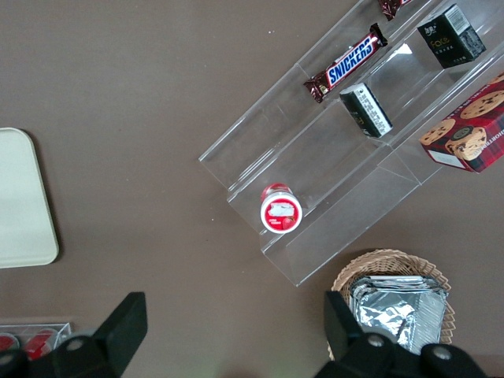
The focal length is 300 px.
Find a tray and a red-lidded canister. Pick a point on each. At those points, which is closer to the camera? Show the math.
Tray: pixel (20, 205), depth ≈ 57.0 cm
Red-lidded canister: pixel (281, 209), depth ≈ 39.8 cm
Compare the depths: 39.8 < 57.0
Closer: red-lidded canister
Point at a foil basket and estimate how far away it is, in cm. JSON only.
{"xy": [393, 292], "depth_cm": 52.9}
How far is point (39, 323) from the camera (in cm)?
62.8
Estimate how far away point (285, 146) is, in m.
0.545
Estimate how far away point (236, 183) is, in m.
0.564
